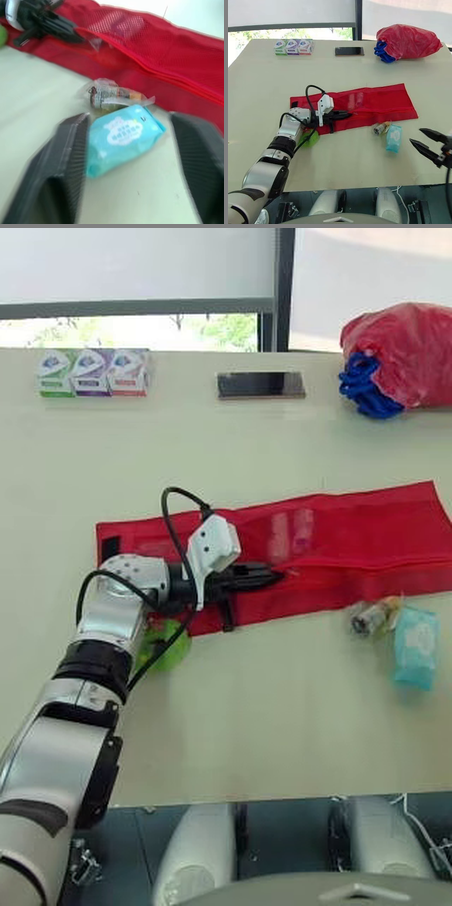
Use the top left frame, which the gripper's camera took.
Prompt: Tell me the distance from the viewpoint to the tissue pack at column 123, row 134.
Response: The camera is 8.1 inches from the tissue pack at column 123, row 134.

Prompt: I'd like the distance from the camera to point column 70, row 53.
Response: Somewhere near 12.0 inches.

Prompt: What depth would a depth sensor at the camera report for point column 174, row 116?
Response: About 3.8 inches.

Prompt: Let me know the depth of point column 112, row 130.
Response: That's 8.2 inches.

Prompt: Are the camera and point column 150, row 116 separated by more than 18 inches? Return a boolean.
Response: False

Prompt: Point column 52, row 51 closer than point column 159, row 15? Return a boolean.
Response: True

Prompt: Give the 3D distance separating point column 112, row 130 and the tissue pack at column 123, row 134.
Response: About 0.5 inches, straight-line.

